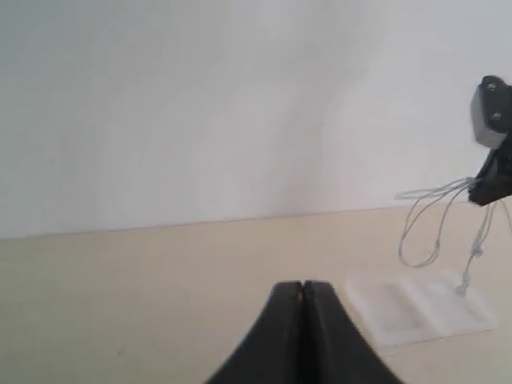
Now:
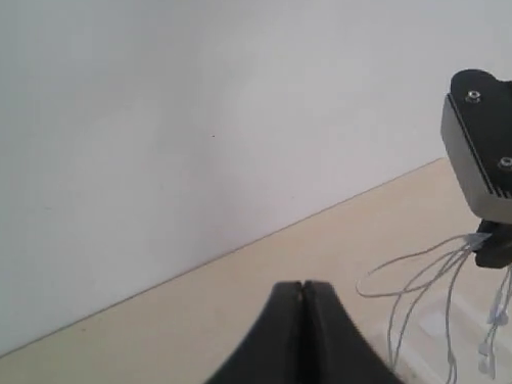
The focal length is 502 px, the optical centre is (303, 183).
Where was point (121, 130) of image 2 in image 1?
[267, 101]
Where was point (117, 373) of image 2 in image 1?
[218, 255]
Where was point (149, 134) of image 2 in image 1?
[281, 109]
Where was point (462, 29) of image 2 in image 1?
hidden
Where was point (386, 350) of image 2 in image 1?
[400, 292]
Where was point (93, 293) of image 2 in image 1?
[210, 207]
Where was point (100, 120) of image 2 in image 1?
[259, 90]
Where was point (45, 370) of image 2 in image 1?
[173, 241]
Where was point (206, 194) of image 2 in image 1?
[300, 164]
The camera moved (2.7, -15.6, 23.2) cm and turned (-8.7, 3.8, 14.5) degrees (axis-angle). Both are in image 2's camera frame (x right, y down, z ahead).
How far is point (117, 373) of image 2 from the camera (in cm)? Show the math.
Same point in image 1: (218, 255)
Lens distortion: small
Without the rotation = (218, 255) rotated by (8.7, -3.8, -14.5) degrees = (196, 203)
Disparity in y = 203 - 373 = -170 px
Pixels from centre = 203 - 183 = 20 px
Depth = (focal length * move down - pixels from centre * move ahead) / disparity = (502 * (-15.6) - 20 * 23.2) / (-170) = (-7831.2 - 464) / (-170) = -8295.2 / (-170) = 48.8 cm
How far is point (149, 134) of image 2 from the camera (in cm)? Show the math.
Same point in image 1: (281, 109)
Lens distortion: small
Without the rotation = (281, 109) rotated by (8.7, -3.8, -14.5) degrees = (218, 41)
Disparity in y = 41 - 134 = -93 px
Pixels from centre = 41 - 183 = -142 px
Depth = (focal length * move down - pixels from centre * move ahead) / disparity = (502 * (-15.6) - (-142) * 23.2) / (-93) = (-7831.2 - (-3294.4)) / (-93) = -4536.8 / (-93) = 48.8 cm
